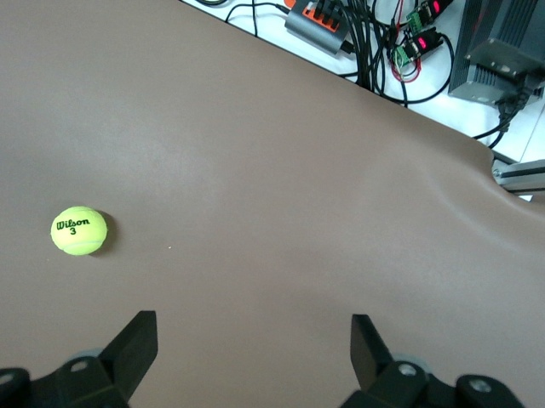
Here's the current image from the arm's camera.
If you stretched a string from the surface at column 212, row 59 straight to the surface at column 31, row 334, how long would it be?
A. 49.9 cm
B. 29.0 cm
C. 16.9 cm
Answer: A.
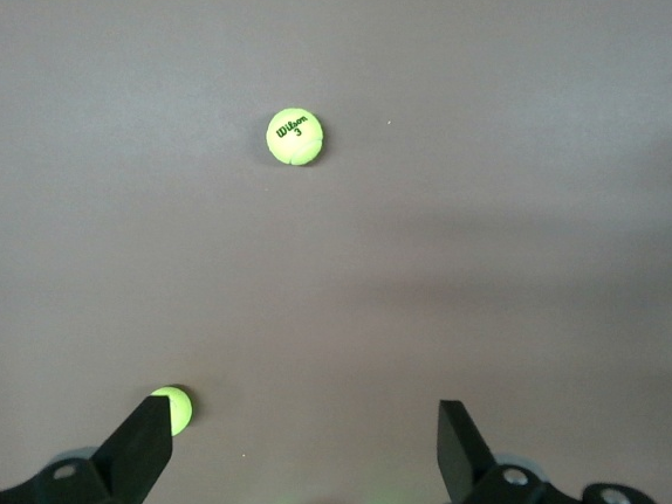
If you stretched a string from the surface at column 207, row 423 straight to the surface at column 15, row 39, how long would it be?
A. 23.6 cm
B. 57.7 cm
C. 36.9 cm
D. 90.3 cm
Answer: B.
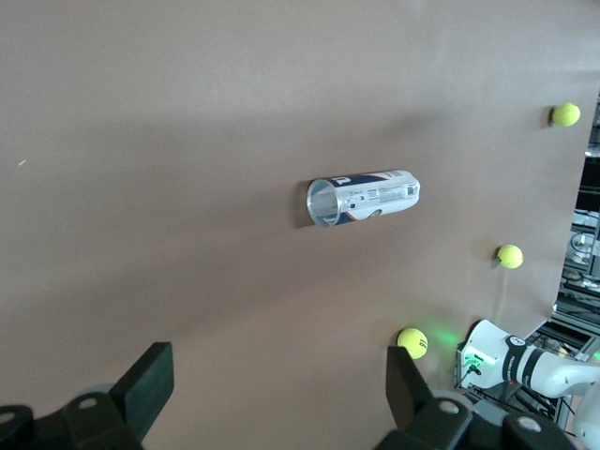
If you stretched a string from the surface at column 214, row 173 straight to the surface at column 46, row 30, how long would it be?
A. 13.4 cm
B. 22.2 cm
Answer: B.
